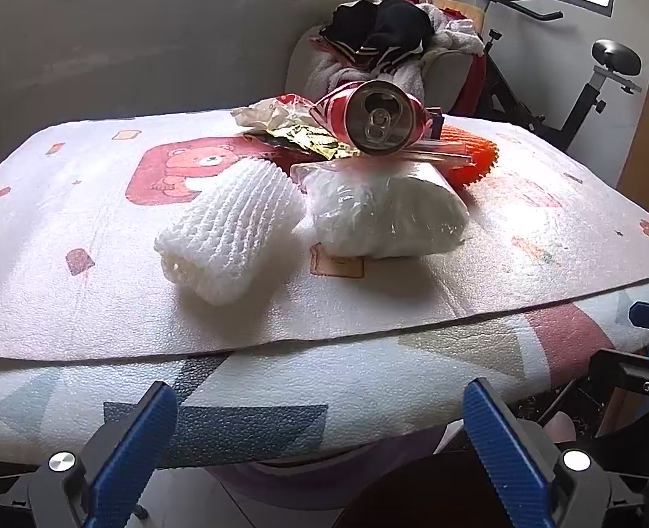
depth of the spot at column 148, row 160
Options: 83.2 centimeters | 20.0 centimeters | 9.8 centimeters | 40.8 centimeters
40.8 centimeters
What's the camera depth reading for the spot at column 63, row 115?
Options: 88.6 centimeters | 159.4 centimeters | 287.0 centimeters | 49.2 centimeters
88.6 centimeters
I want to know how far the spot at column 341, row 68 is from the camera.
Options: 58.5 centimeters | 116.6 centimeters | 29.4 centimeters
116.6 centimeters
Guess how far the spot at column 504, row 340 is from the lens.
Options: 22.8 centimeters | 80.4 centimeters | 52.8 centimeters | 34.7 centimeters
22.8 centimeters
The spot at column 575, row 404 or the spot at column 488, row 454: which one is nearer the camera?
Options: the spot at column 488, row 454 | the spot at column 575, row 404
the spot at column 488, row 454
